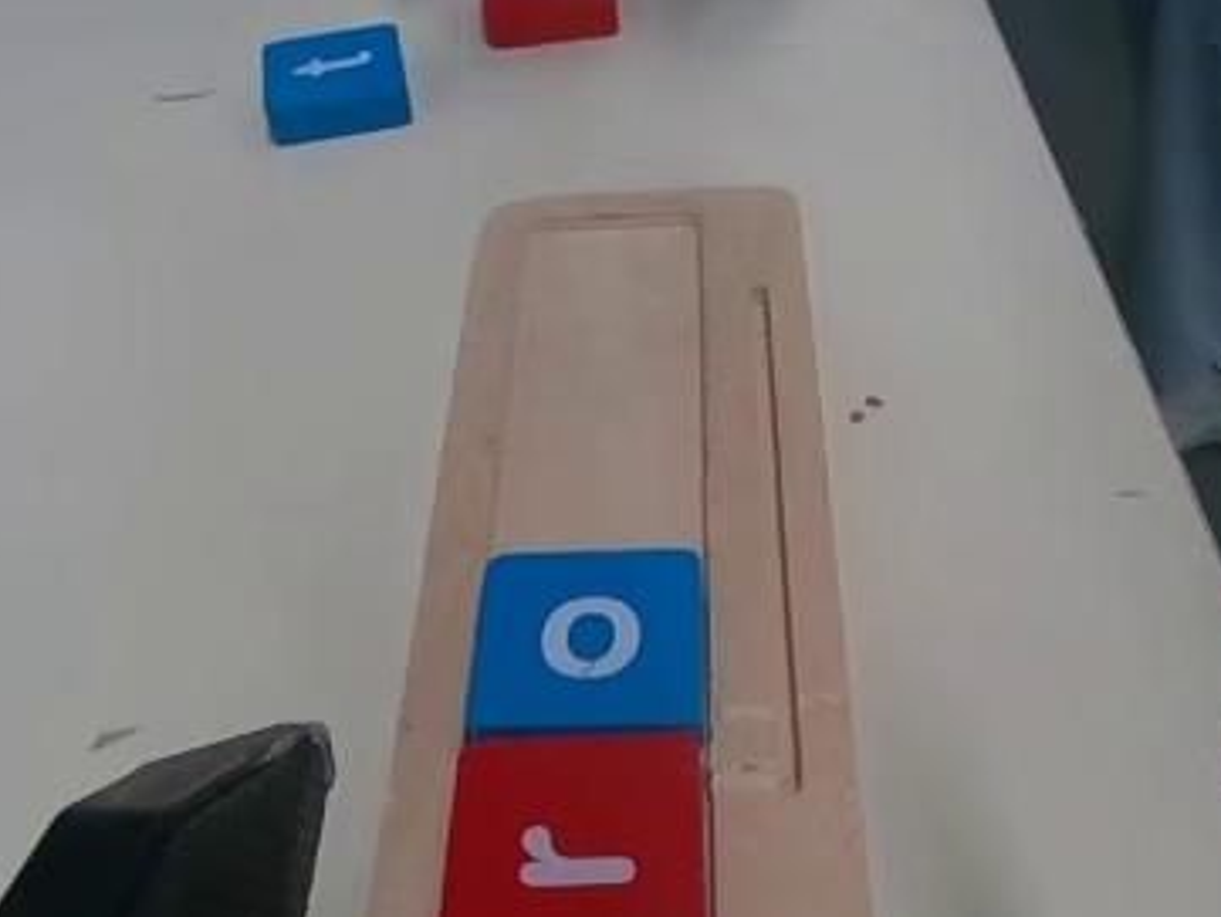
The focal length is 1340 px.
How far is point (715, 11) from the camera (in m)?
0.314
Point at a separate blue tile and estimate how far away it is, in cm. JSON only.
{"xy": [590, 641], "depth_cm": 18.0}
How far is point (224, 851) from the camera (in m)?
0.083
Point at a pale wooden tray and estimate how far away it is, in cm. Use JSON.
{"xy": [634, 400], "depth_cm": 22.2}
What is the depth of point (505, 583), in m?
0.188
